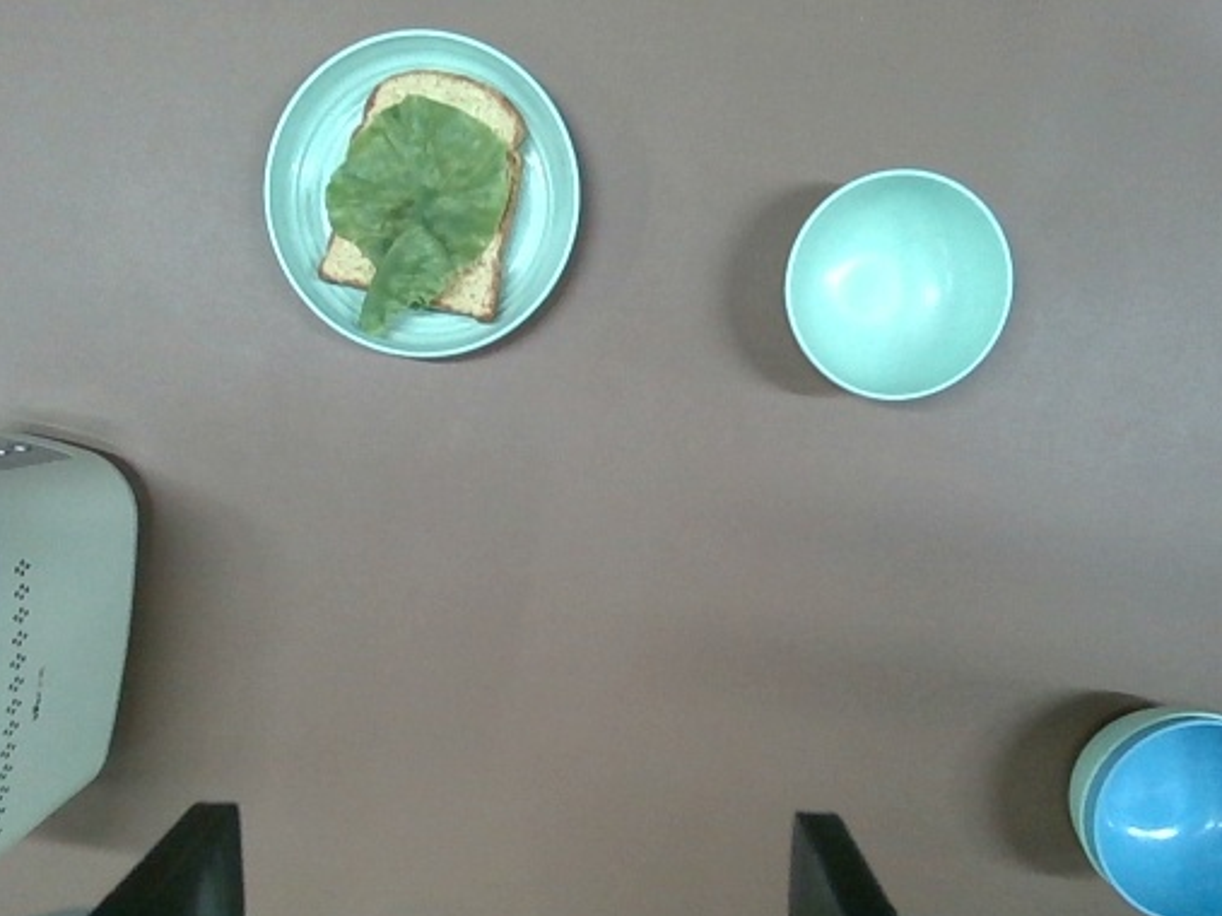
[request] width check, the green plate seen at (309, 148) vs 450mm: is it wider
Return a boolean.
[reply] false
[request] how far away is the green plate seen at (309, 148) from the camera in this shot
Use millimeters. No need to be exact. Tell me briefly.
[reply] It's roughly 596mm from the lens.
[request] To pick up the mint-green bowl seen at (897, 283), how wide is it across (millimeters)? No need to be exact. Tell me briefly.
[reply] roughly 132mm
